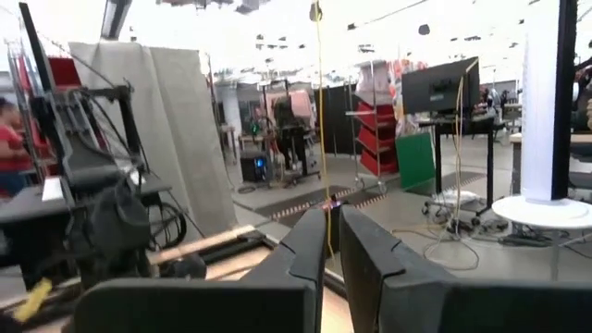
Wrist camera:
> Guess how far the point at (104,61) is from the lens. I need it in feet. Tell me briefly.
Around 6.1 ft.
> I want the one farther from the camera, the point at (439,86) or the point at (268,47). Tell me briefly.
I'd go with the point at (268,47).
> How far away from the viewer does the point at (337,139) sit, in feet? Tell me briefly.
Maybe 17.8 ft.
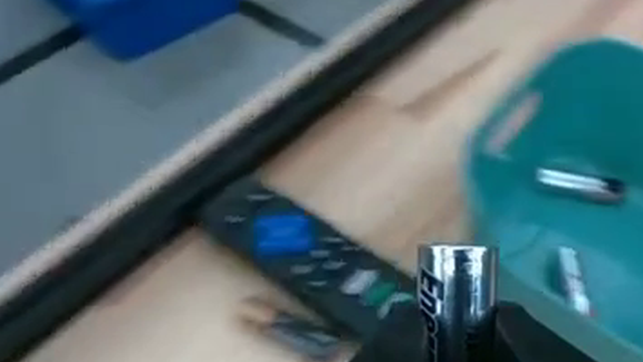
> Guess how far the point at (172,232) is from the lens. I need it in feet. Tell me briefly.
Around 1.0 ft.
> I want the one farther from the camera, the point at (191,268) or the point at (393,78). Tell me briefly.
I'd go with the point at (393,78).
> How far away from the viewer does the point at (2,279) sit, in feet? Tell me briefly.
Maybe 0.9 ft.
